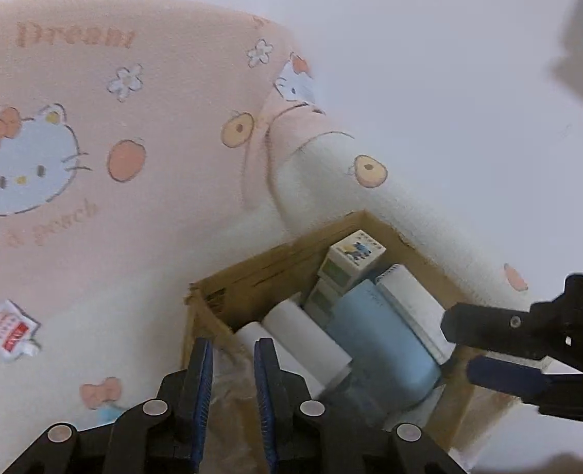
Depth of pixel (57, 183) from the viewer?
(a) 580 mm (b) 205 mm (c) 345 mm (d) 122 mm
c
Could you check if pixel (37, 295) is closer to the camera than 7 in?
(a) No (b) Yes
a
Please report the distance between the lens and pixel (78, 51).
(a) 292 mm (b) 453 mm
a
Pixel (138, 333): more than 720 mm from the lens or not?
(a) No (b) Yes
a
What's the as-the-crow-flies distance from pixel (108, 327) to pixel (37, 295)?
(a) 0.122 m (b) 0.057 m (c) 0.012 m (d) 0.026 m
a
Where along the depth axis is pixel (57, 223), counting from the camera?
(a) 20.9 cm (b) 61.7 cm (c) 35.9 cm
c
